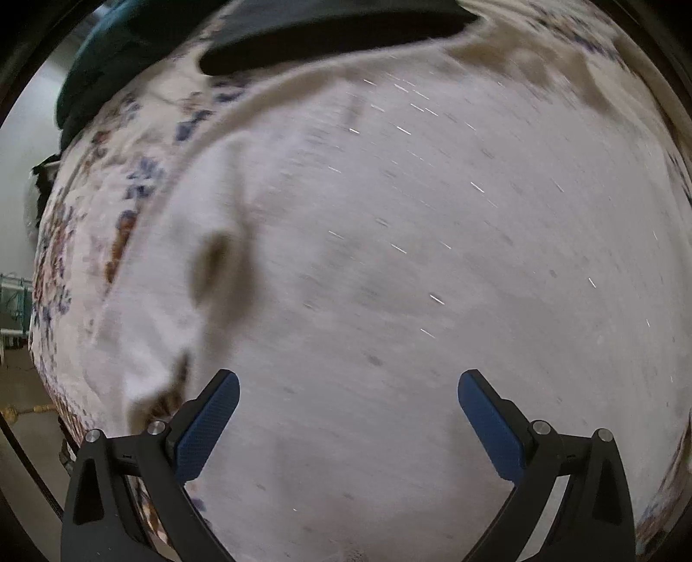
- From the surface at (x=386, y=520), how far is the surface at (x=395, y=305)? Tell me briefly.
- Roughly 14.7 centimeters.
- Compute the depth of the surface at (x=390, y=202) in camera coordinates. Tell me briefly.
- The depth is 15.4 centimeters.
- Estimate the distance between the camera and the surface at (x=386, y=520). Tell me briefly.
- It's about 12.9 centimeters away.
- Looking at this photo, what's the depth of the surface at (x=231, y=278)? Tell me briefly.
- Roughly 17.0 centimeters from the viewpoint.
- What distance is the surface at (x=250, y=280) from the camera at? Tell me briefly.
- The camera is 16.8 centimeters from the surface at (x=250, y=280).
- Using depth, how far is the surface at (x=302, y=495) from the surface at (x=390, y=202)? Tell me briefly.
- roughly 20.1 centimeters
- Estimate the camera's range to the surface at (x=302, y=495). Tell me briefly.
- It's about 14.0 centimeters away.
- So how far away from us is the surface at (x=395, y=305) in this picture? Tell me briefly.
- The depth is 14.8 centimeters.
